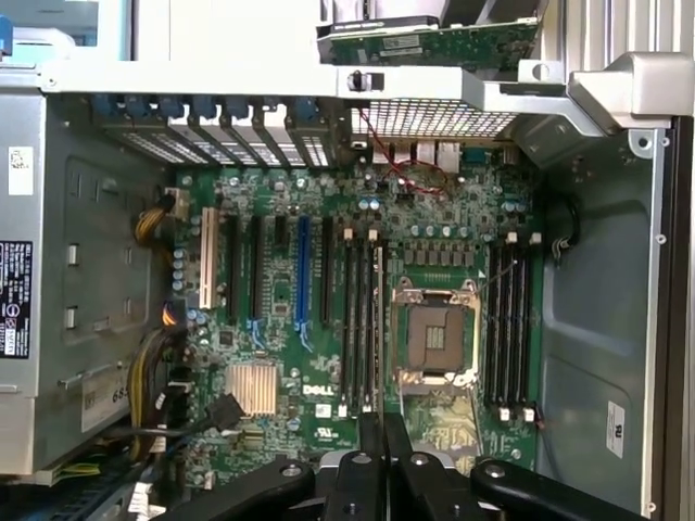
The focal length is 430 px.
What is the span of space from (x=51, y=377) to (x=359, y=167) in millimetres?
269

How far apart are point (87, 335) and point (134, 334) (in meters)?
0.06

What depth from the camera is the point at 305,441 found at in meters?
0.38

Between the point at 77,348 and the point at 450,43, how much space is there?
331 millimetres

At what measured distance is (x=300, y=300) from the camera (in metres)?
0.36

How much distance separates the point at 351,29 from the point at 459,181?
0.15 metres

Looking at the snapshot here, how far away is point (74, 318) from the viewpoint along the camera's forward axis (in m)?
0.26

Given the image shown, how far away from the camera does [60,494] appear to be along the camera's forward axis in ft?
1.02

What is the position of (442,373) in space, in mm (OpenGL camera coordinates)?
(83, -94, -371)

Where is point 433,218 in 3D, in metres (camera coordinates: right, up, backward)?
(0.076, 0.041, -0.372)

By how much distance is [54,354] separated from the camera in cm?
24.4

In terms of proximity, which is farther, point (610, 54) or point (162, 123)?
point (610, 54)

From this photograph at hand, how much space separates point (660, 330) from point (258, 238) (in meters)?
0.28

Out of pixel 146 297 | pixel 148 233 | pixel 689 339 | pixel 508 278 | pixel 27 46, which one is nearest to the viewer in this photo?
pixel 689 339

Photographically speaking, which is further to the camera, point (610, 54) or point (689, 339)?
point (610, 54)

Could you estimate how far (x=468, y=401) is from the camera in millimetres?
372

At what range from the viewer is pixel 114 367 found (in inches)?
12.00

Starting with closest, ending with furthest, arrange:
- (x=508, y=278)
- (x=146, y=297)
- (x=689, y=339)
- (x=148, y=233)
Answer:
(x=689, y=339) < (x=148, y=233) < (x=146, y=297) < (x=508, y=278)

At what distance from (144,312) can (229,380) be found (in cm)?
9.1

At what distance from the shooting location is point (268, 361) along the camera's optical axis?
0.38 metres

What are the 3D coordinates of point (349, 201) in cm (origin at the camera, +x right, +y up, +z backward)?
(0.2, 5.6, -37.5)

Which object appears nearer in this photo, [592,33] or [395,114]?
[395,114]

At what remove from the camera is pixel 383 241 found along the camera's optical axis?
1.179ft
